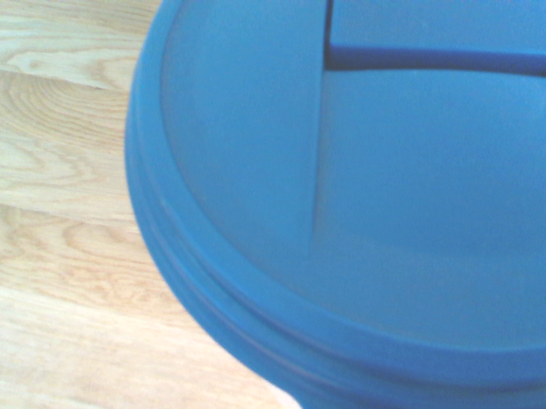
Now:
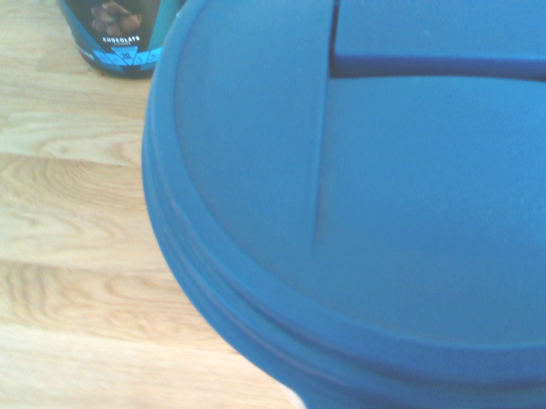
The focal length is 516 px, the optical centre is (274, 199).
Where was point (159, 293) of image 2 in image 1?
[128, 250]
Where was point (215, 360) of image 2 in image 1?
[186, 341]
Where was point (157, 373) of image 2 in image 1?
[113, 349]
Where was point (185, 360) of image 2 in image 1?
[149, 337]
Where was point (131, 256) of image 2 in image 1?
[99, 200]
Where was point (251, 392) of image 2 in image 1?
[226, 386]
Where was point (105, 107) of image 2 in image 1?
[89, 16]
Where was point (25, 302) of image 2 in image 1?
out of view
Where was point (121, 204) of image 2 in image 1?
[94, 135]
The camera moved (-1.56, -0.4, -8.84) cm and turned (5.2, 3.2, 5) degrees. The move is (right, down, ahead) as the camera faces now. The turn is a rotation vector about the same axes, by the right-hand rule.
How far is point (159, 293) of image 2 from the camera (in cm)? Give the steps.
Match in image 1: (128, 250)
Lens distortion: small
With the camera's turn undone = (128, 250) rotated by (-5.2, -3.2, -5) degrees = (101, 313)
Shift in x = 101 − 159 = -58 px
Pixels from centre = 101 − 274 = -173 px
Depth = (focal length × move right − pixels from centre × move ahead) ÷ shift = (516 × (-1.56) − (-173) × (-8.84)) ÷ (-58) = (-804.96 − 1529.32) ÷ (-58) = -2334.28 ÷ (-58) = 40.2 cm
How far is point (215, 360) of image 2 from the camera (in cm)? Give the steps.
Match in image 1: (186, 341)
Lens distortion: small
With the camera's turn undone = (186, 341) rotated by (-5.2, -3.2, -5) degrees = (168, 403)
Shift in x = 168 − 215 = -47 px
Pixels from centre = 168 − 274 = -106 px
Depth = (focal length × move right − pixels from centre × move ahead) ÷ shift = (516 × (-1.56) − (-106) × (-8.84)) ÷ (-47) = (-804.96 − 937.04) ÷ (-47) = -1742 ÷ (-47) = 37.1 cm
